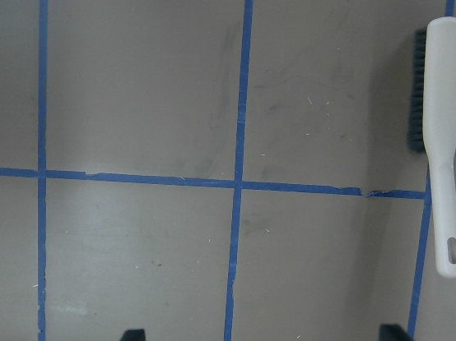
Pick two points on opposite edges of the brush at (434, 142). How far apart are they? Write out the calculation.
Real size ≈ 26.6 cm
Opposite edges: (434, 247), (436, 19)
Apparent size = √((436 − 434)² + (247 − 19)²) = 228 px
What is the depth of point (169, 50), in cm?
45.1
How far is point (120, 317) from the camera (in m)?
0.496
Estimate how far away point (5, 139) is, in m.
0.467
